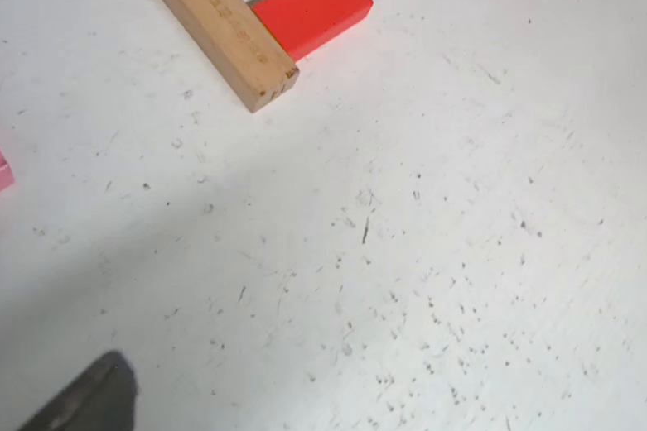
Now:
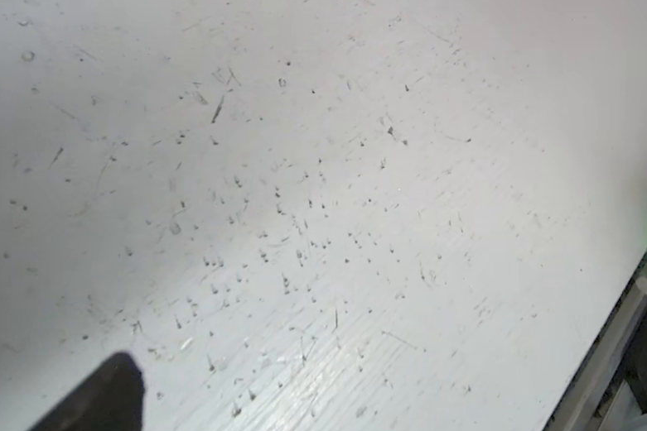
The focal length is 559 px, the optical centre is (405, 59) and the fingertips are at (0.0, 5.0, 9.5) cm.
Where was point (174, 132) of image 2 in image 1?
[332, 257]
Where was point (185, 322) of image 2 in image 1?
out of view
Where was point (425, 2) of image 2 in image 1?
[532, 94]
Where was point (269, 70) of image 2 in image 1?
[403, 185]
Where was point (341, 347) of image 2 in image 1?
out of view
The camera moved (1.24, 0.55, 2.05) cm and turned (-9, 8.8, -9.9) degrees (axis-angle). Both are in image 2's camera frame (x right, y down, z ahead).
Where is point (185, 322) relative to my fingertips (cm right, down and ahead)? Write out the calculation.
Same point in image 1: out of view, so can't triangulate
Depth ≈ 19.8 cm
Right of the camera ≈ -7.8 cm
Down from the camera ≈ 8.7 cm
Offset = (right, down, depth) − fingertips = (-7.8, 8.7, 19.8) − (0.0, 5.0, 9.5) = (-7.8, 3.7, 10.3) cm
Between the fingers? no
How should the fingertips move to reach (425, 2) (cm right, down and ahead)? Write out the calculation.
Same point in image 1: (532, 94)
Lens distortion: small
Corrected for the turn = (532, 94) rotated by (9, -8.8, 9.9) degrees = (444, 20)
Shift in x = 444 − 425 = 19 px
Pixels from centre = 444 − 405 = 39 px
Depth = (focal length × move right − pixels from centre × move ahead) ÷ shift = (559 × 1.24 − 39 × 2.05) ÷ 19 = (693.16 − 79.95) ÷ 19 = 613.21 ÷ 19 = 32.3 cm
Right of the camera ≈ 1.1 cm
Down from the camera ≈ -3.1 cm
Offset = (right, down, depth) − fingertips = (1.1, -3.1, 32.3) − (0.0, 5.0, 9.5) = (1.1, -8.1, 22.8) cm
Between the fingers? no
